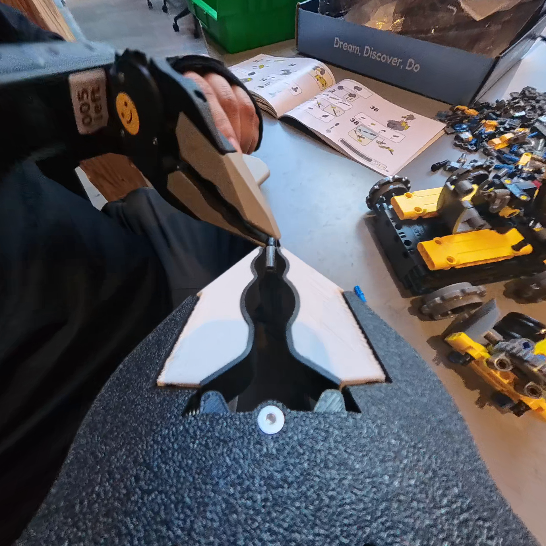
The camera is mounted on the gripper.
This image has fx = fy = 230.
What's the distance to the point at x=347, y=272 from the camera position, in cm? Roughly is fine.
around 20 cm
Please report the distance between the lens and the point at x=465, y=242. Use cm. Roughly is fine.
around 17 cm
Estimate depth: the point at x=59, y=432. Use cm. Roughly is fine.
around 16 cm
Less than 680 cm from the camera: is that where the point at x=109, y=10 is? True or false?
true
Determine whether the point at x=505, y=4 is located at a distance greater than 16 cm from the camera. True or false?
true
